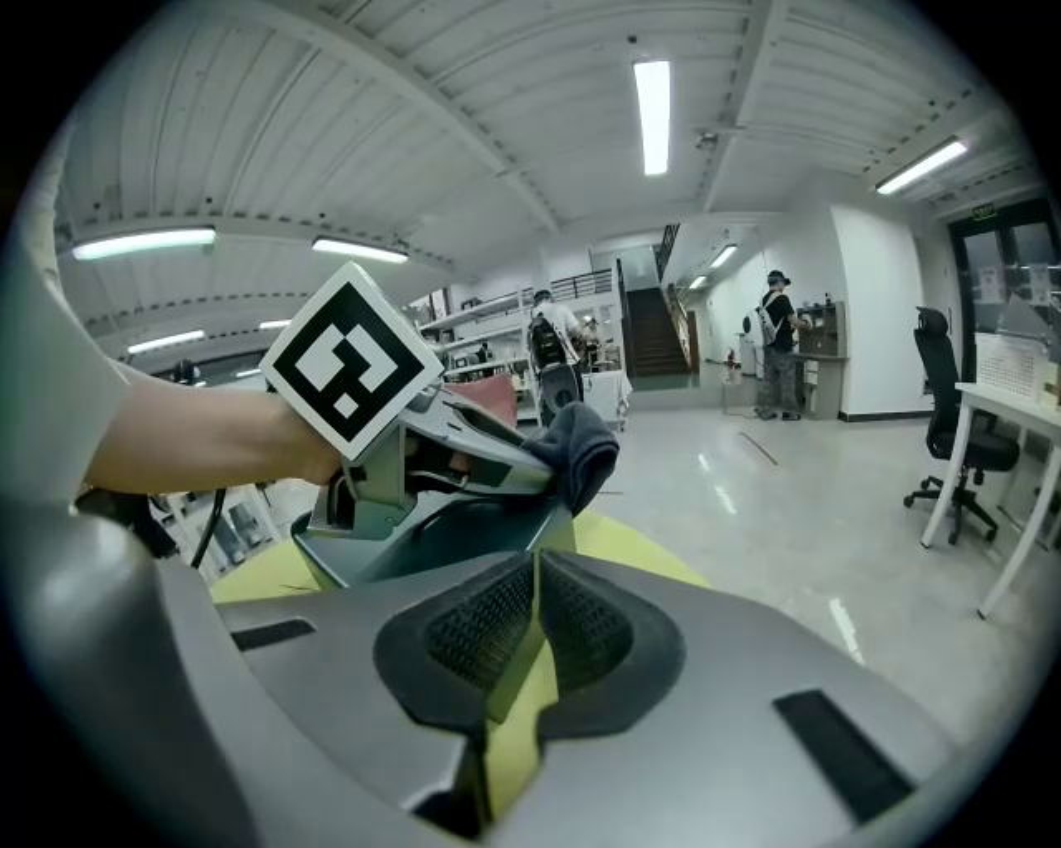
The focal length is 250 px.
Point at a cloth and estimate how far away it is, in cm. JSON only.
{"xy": [586, 448], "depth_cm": 19.0}
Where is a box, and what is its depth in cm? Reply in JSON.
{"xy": [430, 539], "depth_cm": 17.6}
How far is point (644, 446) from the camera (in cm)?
231.5
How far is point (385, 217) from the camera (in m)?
2.12
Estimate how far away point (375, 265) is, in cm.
297.4
